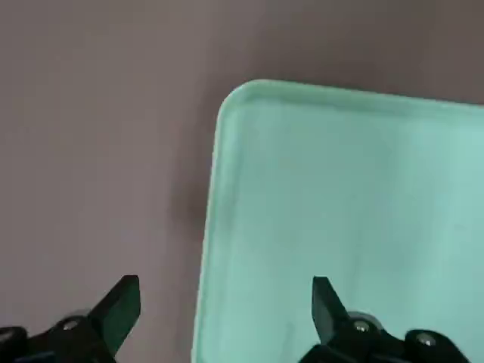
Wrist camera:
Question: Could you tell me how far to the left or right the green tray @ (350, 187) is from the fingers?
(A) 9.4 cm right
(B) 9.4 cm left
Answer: A

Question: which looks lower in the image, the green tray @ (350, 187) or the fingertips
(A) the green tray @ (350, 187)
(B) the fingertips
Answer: B

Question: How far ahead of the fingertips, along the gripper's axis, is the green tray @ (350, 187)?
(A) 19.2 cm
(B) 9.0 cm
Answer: B

